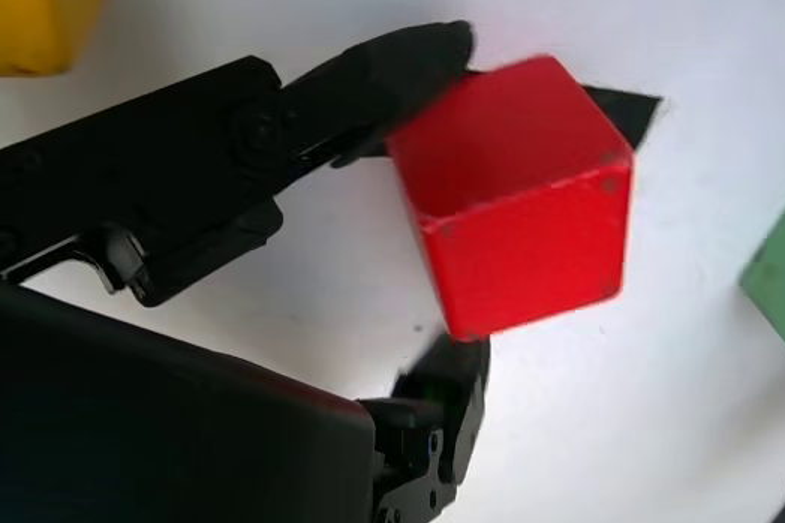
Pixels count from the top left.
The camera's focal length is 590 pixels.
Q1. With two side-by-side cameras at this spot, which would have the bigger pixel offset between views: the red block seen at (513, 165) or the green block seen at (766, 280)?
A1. The red block

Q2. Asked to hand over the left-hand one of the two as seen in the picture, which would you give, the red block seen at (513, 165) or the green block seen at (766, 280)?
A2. The red block

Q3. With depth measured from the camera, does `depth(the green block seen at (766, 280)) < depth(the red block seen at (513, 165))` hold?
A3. No

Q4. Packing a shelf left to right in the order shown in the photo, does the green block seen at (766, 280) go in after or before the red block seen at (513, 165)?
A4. After

